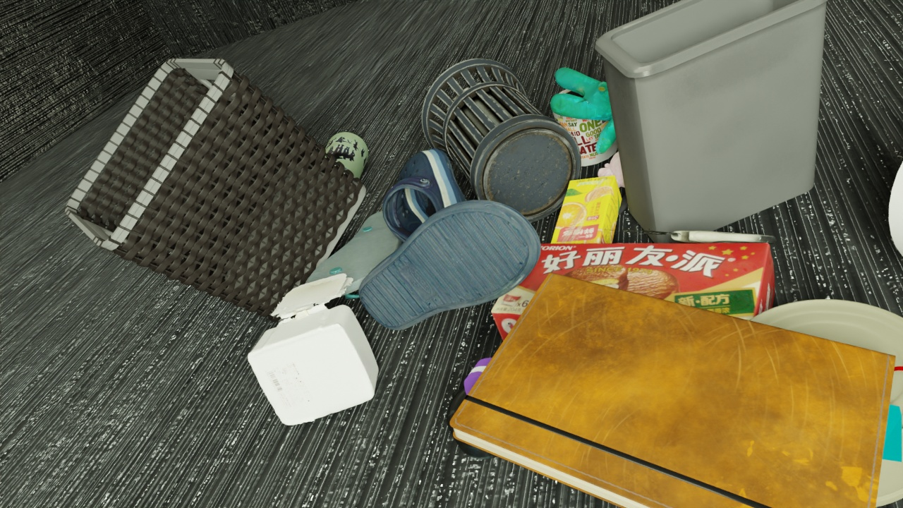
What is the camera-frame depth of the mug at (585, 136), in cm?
91.2
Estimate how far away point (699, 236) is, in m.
0.616
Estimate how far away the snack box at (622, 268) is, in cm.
60.7
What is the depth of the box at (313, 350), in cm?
69.6
